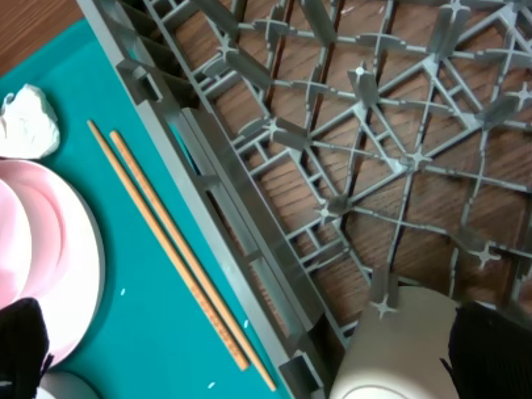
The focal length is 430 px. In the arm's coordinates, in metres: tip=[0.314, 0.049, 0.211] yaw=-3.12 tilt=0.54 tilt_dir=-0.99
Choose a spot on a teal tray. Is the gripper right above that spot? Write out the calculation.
Teal tray: at (151, 357)
Where the gripper would land: (339, 226)
Gap right in the picture ≈ -0.153 m
Gap up in the picture ≈ -0.116 m
Picture right, in the arm's axes = (cos(yaw), sin(yaw)) = (cos(-3.12), sin(-3.12)) = (-1.000, -0.022)
Picture up, in the arm's axes = (-sin(yaw), cos(yaw)) = (0.022, -1.000)
Move = gap right × picture right + gap up × picture up = -0.153 × (-1.000, -0.022) + (-0.116) × (0.022, -1.000) = (0.150, 0.119) m
Target = tip + move = (0.314, 0.049) + (0.150, 0.119) = (0.464, 0.168) m
Distance to move = √(0.150² + 0.119²) = 0.191 m
Lined up (within 0.02 m)? 0.191 ≥ 0.02, so no
